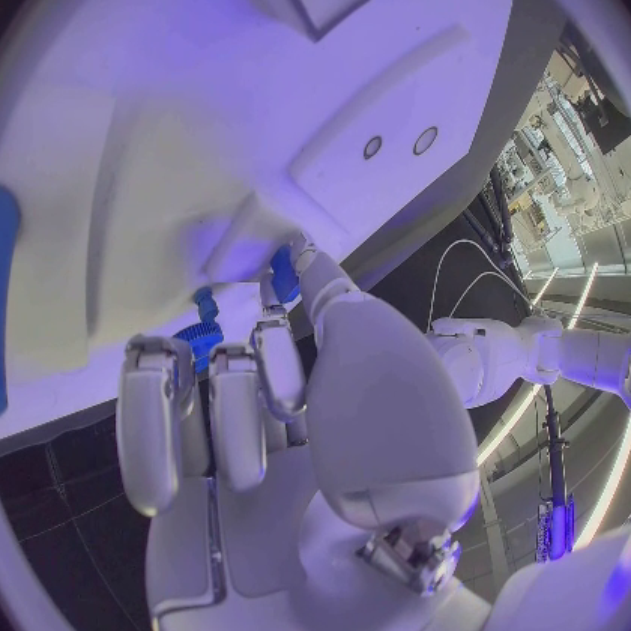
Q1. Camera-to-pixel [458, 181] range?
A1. 234 mm.

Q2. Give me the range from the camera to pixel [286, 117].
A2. 65 mm.

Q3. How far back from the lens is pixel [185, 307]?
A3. 123 mm.

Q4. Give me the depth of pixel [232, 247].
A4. 103 mm.

